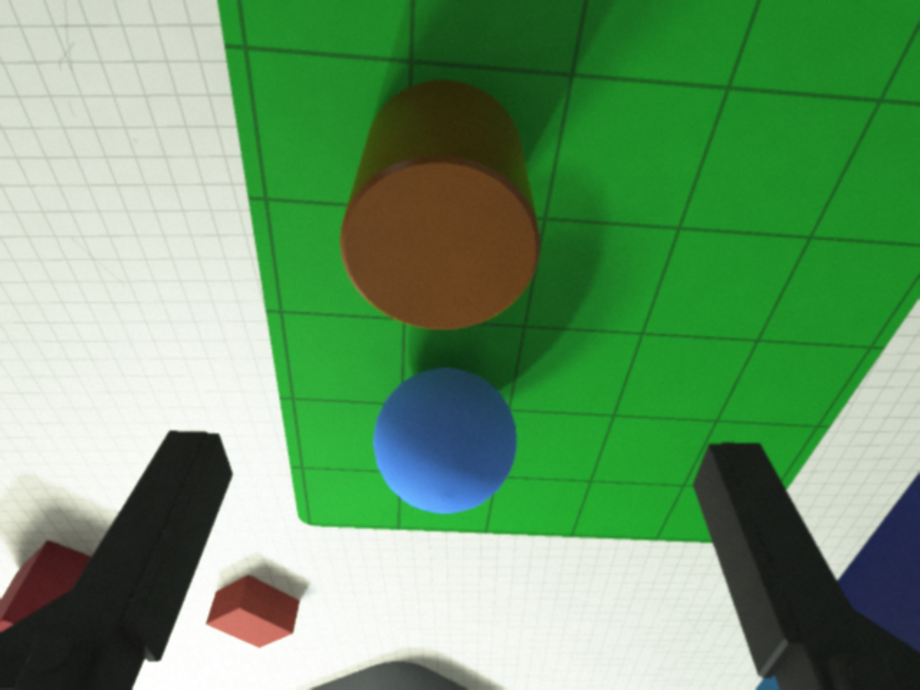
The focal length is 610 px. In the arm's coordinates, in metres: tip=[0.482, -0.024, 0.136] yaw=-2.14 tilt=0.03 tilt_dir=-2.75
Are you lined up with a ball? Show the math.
Ball: at (444, 440)
Spot straight below the gripper: (461, 290)
Gap right in the picture: about -0.005 m
Gap up in the picture: about -0.072 m
Picture right, in the arm's axes = (cos(yaw), sin(yaw)) = (cos(-2.14), sin(-2.14)) = (-0.539, -0.842)
Picture up, in the arm's axes = (-sin(yaw), cos(yaw)) = (0.842, -0.539)
Move = gap right * picture right + gap up * picture up = -0.005 * (-0.539, -0.842) + (-0.072) * (0.842, -0.539) = (-0.058, 0.043) m
Target = tip + move = (0.482, -0.024) + (-0.058, 0.043) = (0.424, 0.019) m
Length of the move = sqrt((-0.058)^2 + 0.043^2) = 0.072 m
Lined up (within 0.02 m)? 0.072 >= 0.02, so no
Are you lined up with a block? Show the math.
Block: at (253, 613)
Spot straight below the gripper: (461, 290)
Gap right in the picture: about -0.118 m
Gap up in the picture: about -0.256 m
Picture right, in the arm's axes = (cos(yaw), sin(yaw)) = (cos(-2.14), sin(-2.14)) = (-0.539, -0.842)
Picture up, in the arm's axes = (-sin(yaw), cos(yaw)) = (0.842, -0.539)
Move = gap right * picture right + gap up * picture up = -0.118 * (-0.539, -0.842) + (-0.256) * (0.842, -0.539) = (-0.152, 0.237) m
Target = tip + move = (0.482, -0.024) + (-0.152, 0.237) = (0.330, 0.213) m
Length of the move = sqrt((-0.152)^2 + 0.237^2) = 0.282 m
Lined up (within 0.02 m)? 0.282 >= 0.02, so no
